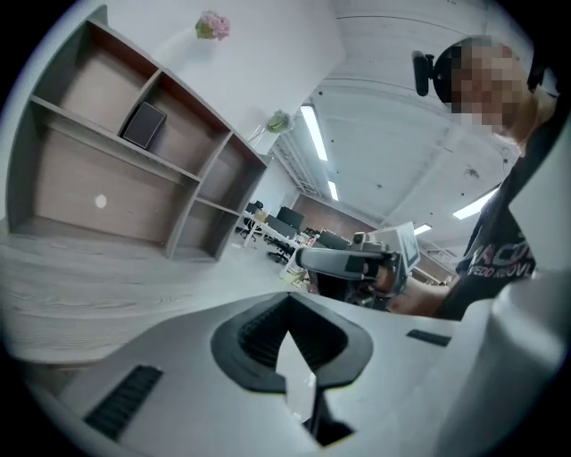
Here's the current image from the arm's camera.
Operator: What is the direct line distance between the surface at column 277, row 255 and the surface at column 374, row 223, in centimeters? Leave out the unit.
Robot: 291.8
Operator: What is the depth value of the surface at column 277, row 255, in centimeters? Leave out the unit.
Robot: 342.9
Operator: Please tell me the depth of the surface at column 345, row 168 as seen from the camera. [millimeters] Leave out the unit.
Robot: 2357
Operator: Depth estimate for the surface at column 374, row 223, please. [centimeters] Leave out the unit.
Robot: 354.9
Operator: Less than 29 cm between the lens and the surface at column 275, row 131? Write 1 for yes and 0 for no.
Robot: 0
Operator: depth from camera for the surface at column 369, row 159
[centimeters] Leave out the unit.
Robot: 179.5
